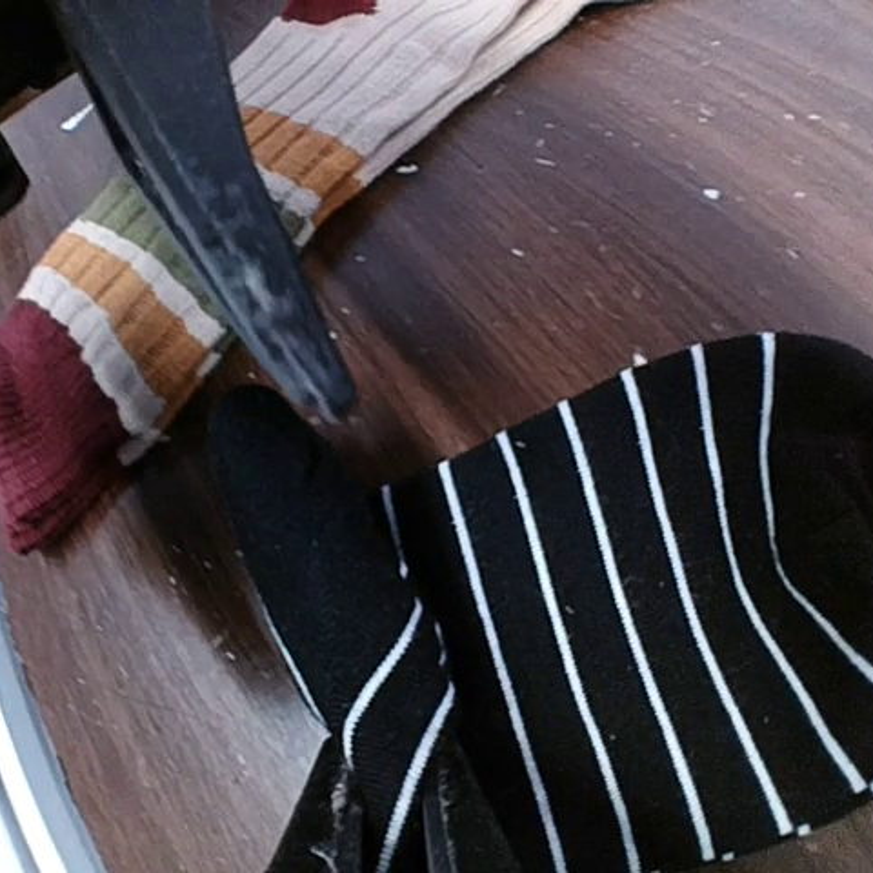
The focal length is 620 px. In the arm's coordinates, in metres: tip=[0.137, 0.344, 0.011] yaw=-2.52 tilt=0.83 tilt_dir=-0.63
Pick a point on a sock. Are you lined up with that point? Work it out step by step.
Sock: pixel (686, 577)
Where the gripper would land if lowered straight down: (406, 758)
Error right in the image: about 0.049 m
Error up in the image: about 0.027 m
Image right, in the arm's axes = (cos(yaw), sin(yaw)) = (cos(-2.52), sin(-2.52)) = (-0.813, -0.582)
Image up, in the arm's axes = (-sin(yaw), cos(yaw)) = (0.582, -0.813)
Move = error right * image right + error up * image up = 0.049 * (-0.813, -0.582) + 0.027 * (0.582, -0.813) = (-0.024, -0.050) m
Goal = tip + move = (0.137, 0.344) + (-0.024, -0.050) = (0.113, 0.294) m
Distance to move = sqrt((-0.024)^2 + (-0.050)^2) = 0.055 m
Lined up (within 0.02 m)? 0.055 >= 0.02, so no
